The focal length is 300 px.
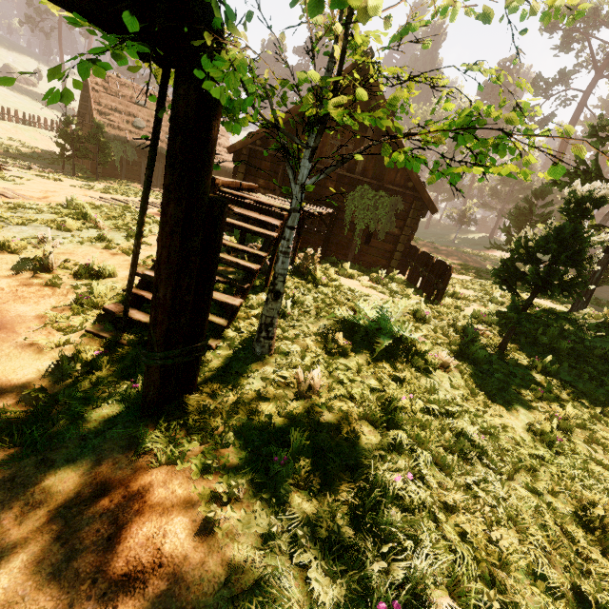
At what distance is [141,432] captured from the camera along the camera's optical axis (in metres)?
2.79

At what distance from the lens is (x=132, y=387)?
3.29 metres

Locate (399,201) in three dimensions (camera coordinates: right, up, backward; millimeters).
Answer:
(4057, 4424, -13047)

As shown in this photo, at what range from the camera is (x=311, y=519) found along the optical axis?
240cm

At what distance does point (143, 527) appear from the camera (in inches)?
85.4

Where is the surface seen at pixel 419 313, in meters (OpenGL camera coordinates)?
(2.54, -0.20, -6.74)

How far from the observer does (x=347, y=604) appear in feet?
6.43

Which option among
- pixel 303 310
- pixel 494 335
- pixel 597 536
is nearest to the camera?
pixel 597 536

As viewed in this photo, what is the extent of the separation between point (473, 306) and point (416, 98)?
81.6 meters

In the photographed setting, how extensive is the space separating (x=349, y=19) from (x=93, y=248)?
7141 millimetres

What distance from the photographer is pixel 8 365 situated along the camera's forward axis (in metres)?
3.48

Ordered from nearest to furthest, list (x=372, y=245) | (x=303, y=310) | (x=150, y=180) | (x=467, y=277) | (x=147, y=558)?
(x=147, y=558) → (x=150, y=180) → (x=303, y=310) → (x=372, y=245) → (x=467, y=277)

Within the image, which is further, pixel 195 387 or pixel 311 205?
pixel 311 205

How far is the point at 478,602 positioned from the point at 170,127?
154 inches

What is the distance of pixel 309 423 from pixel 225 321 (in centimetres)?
200

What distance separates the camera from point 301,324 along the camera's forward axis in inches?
201

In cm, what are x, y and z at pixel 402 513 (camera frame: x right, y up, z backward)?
(82, -175, -255)

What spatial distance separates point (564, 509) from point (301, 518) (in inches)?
110

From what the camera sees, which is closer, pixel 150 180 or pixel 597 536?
pixel 150 180

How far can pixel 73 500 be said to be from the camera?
227 cm

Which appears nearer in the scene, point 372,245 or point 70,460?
point 70,460

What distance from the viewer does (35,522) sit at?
210 centimetres

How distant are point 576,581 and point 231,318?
4476mm
